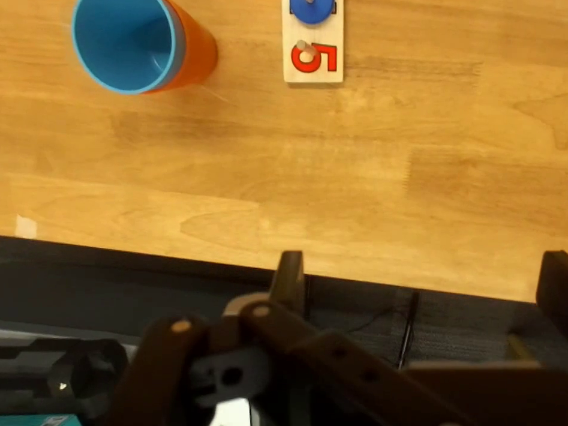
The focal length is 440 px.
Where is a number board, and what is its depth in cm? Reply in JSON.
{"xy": [308, 68], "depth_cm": 39.9}
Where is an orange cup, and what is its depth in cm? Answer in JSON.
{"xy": [198, 63], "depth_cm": 37.2}
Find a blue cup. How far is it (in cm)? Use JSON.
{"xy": [126, 30], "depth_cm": 37.4}
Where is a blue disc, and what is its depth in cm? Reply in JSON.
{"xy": [313, 18], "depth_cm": 38.3}
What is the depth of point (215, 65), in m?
0.42
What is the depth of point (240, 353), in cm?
10.9
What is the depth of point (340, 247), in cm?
45.2
